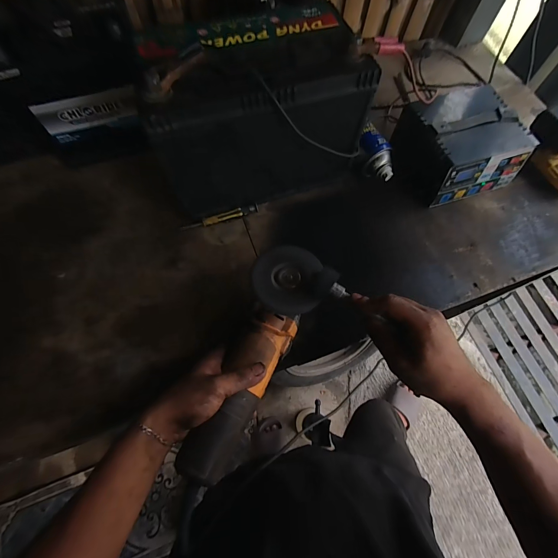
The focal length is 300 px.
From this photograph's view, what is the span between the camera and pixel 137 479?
0.294m

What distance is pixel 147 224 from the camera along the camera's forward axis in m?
0.508

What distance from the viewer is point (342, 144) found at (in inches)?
18.63

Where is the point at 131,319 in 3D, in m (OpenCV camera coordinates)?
(-0.217, 0.060, 0.440)

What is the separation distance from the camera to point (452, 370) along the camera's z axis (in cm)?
29.1

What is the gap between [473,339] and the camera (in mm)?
1247

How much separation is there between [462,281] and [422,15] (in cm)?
66.9

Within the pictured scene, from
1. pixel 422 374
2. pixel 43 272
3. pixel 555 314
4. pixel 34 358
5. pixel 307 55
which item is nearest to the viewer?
pixel 422 374

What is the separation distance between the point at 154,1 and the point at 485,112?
0.606 metres

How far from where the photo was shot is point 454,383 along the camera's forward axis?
0.290m

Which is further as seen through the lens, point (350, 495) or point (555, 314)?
point (555, 314)

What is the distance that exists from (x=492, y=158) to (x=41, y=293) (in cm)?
74.5

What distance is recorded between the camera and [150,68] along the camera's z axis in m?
0.334

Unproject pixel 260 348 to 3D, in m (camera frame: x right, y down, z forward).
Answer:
(-0.023, 0.086, 0.367)

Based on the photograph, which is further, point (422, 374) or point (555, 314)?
point (555, 314)

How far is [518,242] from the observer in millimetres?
516

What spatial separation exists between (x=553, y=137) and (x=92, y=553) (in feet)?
2.791

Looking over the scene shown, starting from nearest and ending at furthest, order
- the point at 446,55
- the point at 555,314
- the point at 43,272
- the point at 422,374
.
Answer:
the point at 422,374, the point at 43,272, the point at 446,55, the point at 555,314

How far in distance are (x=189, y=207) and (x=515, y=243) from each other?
0.554 metres

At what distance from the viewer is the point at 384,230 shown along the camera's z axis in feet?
1.716

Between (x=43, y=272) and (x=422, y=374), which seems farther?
(x=43, y=272)

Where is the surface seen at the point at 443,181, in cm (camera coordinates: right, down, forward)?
(26.6, -15.8, 48.4)

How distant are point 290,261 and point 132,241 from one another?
0.283 m
